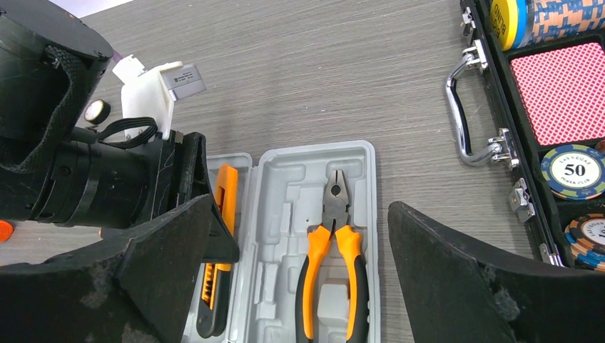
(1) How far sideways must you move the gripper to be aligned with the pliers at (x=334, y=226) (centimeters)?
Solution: 3cm to the right
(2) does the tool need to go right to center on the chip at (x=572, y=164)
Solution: yes
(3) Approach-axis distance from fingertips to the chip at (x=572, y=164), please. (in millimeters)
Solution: 63mm
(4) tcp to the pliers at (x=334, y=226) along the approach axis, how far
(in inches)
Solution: 2in
